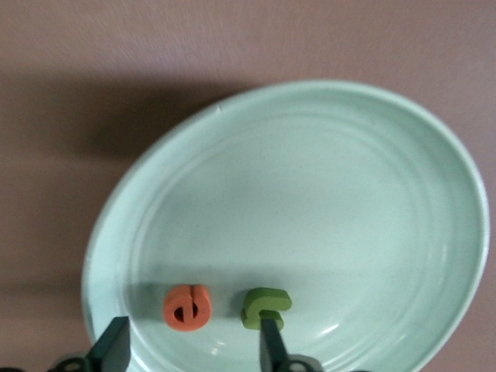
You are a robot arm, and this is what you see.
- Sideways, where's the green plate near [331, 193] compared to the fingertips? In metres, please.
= right by 0.067
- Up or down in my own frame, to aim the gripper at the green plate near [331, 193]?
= up
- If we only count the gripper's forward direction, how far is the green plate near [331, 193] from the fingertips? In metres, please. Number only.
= 0.010
